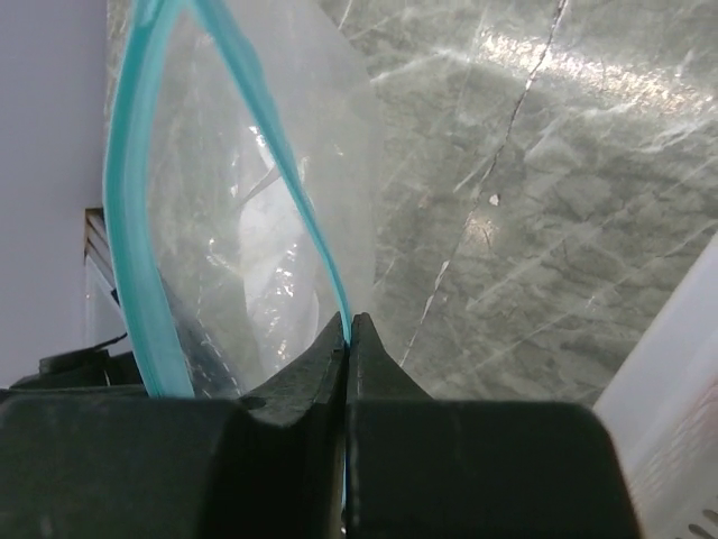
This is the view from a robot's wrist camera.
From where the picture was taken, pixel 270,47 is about 32.6 cm away.
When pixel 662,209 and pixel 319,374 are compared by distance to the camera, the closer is pixel 319,374.
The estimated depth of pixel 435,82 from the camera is 23.0 cm.
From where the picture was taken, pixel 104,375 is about 40.4 cm away.
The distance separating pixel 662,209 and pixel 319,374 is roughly 15.7 cm.
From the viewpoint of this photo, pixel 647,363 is 9.5 cm away.
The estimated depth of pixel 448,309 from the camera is 24.7 cm.
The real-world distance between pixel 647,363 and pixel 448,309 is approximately 15.2 cm.
